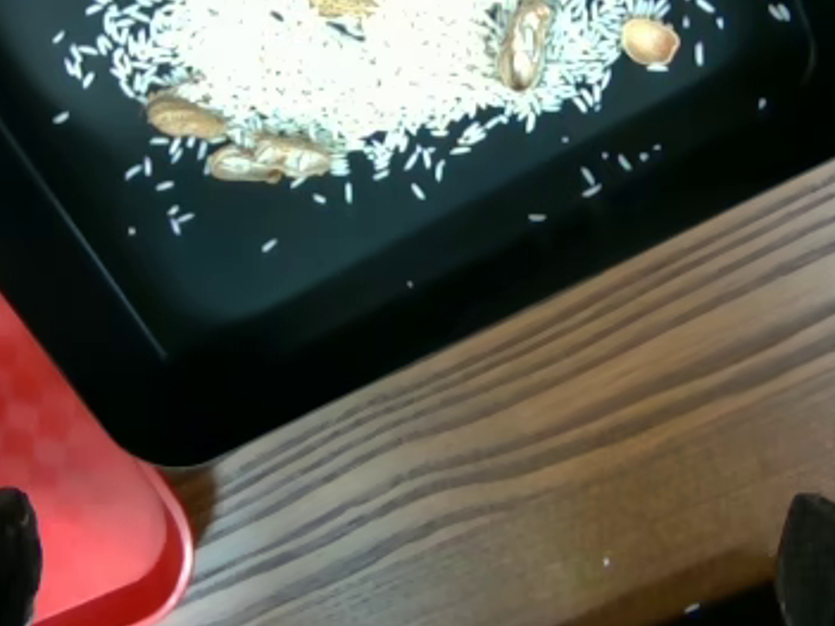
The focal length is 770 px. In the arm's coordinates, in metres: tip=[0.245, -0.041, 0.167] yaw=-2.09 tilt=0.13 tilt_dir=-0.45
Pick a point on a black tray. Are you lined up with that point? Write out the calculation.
Black tray: at (210, 334)
Spot straight below the gripper: (414, 194)
Error right in the picture ≈ -0.074 m
Error up in the picture ≈ -0.054 m
Picture right, in the arm's axes = (cos(yaw), sin(yaw)) = (cos(-2.09), sin(-2.09)) = (-0.496, -0.868)
Picture up, in the arm's axes = (-sin(yaw), cos(yaw)) = (0.868, -0.496)
Move = error right × picture right + error up × picture up = -0.074 × (-0.496, -0.868) + (-0.054) × (0.868, -0.496) = (-0.010, 0.091) m
Target = tip + move = (0.245, -0.041) + (-0.010, 0.091) = (0.235, 0.050) m
Length of the move = √((-0.010)² + 0.091²) = 0.092 m
Lined up (within 0.02 m)? 0.092 ≥ 0.02, so no
